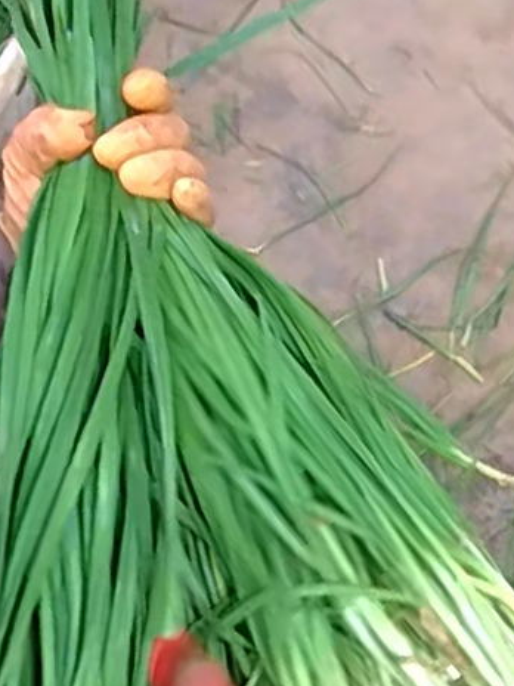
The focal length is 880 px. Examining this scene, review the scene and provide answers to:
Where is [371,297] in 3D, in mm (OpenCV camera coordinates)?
(153, -59, 1189)

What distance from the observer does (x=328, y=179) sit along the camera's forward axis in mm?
1297

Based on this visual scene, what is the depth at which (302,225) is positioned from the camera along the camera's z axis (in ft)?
4.117

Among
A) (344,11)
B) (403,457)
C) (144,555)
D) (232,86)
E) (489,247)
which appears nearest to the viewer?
(144,555)

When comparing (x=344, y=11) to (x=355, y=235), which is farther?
(x=344, y=11)

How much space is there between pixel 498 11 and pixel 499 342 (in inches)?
27.64

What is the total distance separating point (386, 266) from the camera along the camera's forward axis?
121.4cm

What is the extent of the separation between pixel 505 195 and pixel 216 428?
1005 millimetres

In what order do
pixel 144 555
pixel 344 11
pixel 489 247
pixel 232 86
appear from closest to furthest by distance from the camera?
pixel 144 555 < pixel 489 247 < pixel 232 86 < pixel 344 11

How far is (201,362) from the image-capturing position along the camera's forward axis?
38.6 cm

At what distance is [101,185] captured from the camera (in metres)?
0.413

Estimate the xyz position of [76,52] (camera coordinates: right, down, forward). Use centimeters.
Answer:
(-8.7, -13.8, 42.4)

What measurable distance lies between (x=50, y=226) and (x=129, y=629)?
18.7 centimetres

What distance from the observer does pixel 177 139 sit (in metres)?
0.430

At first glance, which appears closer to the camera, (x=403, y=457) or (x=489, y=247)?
(x=403, y=457)

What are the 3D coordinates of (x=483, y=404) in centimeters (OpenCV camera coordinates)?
(28.1, 7.7, 110.0)

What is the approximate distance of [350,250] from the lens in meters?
1.228

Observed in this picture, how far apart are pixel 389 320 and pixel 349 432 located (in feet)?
2.593

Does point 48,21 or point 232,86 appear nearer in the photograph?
point 48,21

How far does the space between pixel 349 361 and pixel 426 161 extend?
0.934 metres

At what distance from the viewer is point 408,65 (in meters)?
1.448

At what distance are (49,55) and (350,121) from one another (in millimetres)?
970

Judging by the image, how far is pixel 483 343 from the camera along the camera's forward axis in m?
1.148
